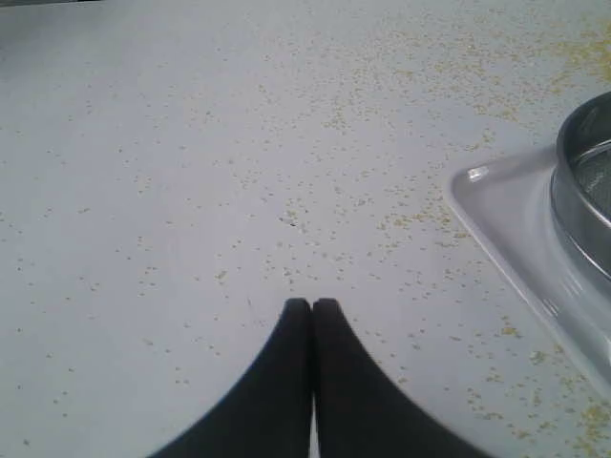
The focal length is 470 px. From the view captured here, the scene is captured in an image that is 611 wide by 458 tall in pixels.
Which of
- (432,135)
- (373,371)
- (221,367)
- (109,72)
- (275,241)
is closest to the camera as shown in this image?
(373,371)

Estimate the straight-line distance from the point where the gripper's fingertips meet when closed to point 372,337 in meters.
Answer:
0.152

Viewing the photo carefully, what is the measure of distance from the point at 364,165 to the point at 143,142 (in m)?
0.195

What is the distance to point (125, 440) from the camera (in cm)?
23.2

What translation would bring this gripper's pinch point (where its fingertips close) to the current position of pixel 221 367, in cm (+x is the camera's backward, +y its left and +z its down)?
(-13.6, 4.7, 5.5)

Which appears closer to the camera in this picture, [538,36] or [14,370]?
[14,370]

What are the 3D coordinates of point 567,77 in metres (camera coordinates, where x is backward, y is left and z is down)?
(-0.438, -0.243, -0.120)

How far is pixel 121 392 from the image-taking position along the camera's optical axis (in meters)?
0.250

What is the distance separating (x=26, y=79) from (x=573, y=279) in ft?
1.803

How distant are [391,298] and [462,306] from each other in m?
0.040

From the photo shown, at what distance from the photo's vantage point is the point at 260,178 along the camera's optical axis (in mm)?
367

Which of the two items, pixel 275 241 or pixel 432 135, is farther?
pixel 432 135

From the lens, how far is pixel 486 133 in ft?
1.270

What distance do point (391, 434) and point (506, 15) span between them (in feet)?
1.909

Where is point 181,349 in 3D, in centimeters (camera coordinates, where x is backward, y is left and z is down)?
(-26.5, 6.9, 8.0)

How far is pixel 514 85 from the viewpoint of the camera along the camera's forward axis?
437 millimetres

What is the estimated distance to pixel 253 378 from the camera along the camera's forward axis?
80 millimetres

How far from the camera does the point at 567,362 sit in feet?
0.800

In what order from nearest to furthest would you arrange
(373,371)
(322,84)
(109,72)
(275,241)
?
(373,371) < (275,241) < (322,84) < (109,72)

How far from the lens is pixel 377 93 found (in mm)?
444

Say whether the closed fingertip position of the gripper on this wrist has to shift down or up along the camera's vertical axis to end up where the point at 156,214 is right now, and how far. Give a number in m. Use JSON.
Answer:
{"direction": "up", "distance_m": 0.027}

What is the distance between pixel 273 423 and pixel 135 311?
9.53 inches

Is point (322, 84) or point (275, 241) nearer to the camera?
point (275, 241)

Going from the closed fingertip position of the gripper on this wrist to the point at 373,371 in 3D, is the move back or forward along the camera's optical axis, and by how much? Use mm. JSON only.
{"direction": "back", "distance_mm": 37}

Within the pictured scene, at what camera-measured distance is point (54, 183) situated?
14.99 inches

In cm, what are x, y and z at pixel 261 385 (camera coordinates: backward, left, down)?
(-7.8, 0.7, 2.9)

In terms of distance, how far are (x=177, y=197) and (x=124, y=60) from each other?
25.9 centimetres
